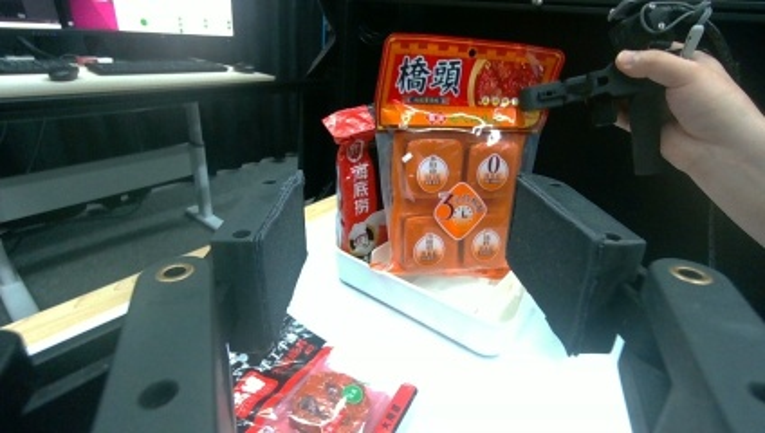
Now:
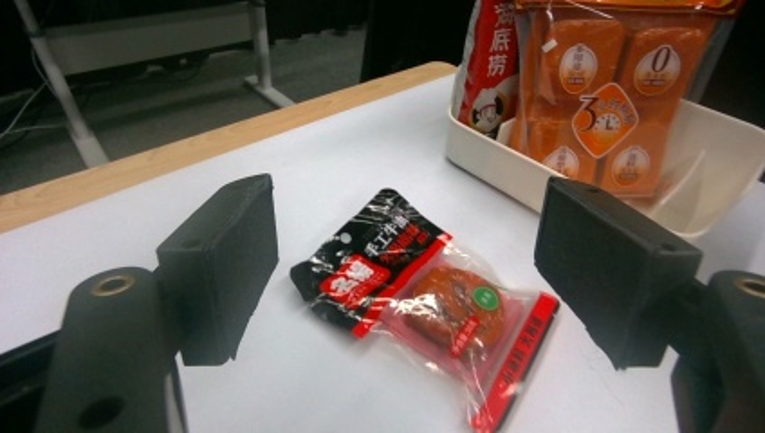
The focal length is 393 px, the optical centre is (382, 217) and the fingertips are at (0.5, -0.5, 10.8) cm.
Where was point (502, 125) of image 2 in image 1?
[373, 251]
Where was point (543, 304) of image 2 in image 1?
[403, 392]
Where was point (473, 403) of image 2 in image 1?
out of view
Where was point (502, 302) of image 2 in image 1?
[367, 395]
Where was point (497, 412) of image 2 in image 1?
out of view
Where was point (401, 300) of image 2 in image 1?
[284, 405]
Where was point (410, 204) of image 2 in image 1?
[299, 323]
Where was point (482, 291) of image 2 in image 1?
[350, 388]
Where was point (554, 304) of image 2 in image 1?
[412, 391]
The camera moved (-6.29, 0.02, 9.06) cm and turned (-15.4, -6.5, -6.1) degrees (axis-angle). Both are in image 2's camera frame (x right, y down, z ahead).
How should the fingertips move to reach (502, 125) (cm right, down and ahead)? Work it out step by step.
Match in image 1: (373, 251)
Lens distortion: small
With the camera's turn undone = (373, 251) rotated by (15.4, 6.5, 6.1) degrees = (420, 146)
Shift in x = 420 - 502 = -82 px
Pixels from centre = 420 - 382 = 38 px
Depth = (focal length * move right - pixels from centre * move ahead) / shift = (393 * (-6.29) - 38 * 9.06) / (-82) = (-2471.97 - 344.28) / (-82) = -2816.25 / (-82) = 34.3 cm
Right of the camera = (x - centre x) * depth / focal length = (502 - 382) * 34.3 / 393 = 10.5 cm
Down from the camera = (y - centre y) * depth / focal length = (125 - 217) * 34.3 / 393 = -8.0 cm
From the fingertips = (right, down, depth) - fingertips = (10.5, -8.0, 34.3) - (0.5, -0.5, 10.8) = (10.0, -7.5, 23.5) cm
Between the fingers? no
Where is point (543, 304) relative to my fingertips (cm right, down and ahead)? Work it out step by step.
Match in image 1: (403, 392)
Lens distortion: small
With the camera's turn undone = (403, 392) rotated by (15.4, 6.5, 6.1) degrees = (433, 281)
Shift in x = 433 - 543 = -110 px
Pixels from centre = 433 - 382 = 51 px
Depth = (focal length * move right - pixels from centre * move ahead) / shift = (393 * (-6.29) - 51 * 9.06) / (-110) = (-2471.97 - 462.06) / (-110) = -2934.03 / (-110) = 26.7 cm
Right of the camera = (x - centre x) * depth / focal length = (543 - 382) * 26.7 / 393 = 10.9 cm
Down from the camera = (y - centre y) * depth / focal length = (304 - 217) * 26.7 / 393 = 5.9 cm
From the fingertips = (right, down, depth) - fingertips = (10.9, 5.9, 26.7) - (0.5, -0.5, 10.8) = (10.4, 6.4, 15.9) cm
Between the fingers? no
